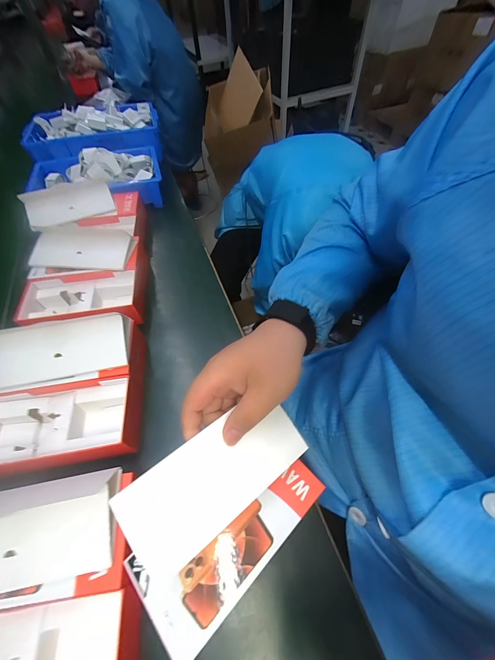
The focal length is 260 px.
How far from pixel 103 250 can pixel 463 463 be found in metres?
0.560

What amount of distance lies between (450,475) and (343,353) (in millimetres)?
192

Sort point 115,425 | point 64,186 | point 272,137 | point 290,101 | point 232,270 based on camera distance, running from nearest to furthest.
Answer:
point 115,425 < point 64,186 < point 232,270 < point 272,137 < point 290,101

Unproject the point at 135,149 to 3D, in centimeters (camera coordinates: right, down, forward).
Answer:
(-32.0, -51.7, 74.4)

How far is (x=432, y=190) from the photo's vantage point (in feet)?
0.606

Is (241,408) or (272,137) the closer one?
(241,408)

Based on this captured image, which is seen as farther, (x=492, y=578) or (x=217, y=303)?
(x=217, y=303)

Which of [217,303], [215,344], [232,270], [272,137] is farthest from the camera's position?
[272,137]

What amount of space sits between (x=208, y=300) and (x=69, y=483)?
331 mm

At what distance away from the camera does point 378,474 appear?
25.7 centimetres

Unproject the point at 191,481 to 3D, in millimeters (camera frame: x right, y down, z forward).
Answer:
(-49, 134, 231)

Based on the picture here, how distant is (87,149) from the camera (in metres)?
0.702

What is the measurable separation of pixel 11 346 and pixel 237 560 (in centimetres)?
37.9

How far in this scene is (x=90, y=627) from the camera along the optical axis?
0.265 m

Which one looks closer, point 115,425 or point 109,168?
point 115,425

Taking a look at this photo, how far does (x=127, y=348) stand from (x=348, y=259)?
12.19 inches

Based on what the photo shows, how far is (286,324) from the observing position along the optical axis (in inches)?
10.22

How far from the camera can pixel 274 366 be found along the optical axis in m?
0.240

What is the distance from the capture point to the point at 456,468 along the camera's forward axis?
0.199 metres

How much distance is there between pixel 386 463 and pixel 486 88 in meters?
0.301

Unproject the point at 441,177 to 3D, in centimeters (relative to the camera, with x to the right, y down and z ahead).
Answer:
(13.4, -10.6, 18.0)

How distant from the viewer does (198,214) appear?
2.226 m

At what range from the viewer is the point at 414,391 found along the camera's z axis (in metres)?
0.233
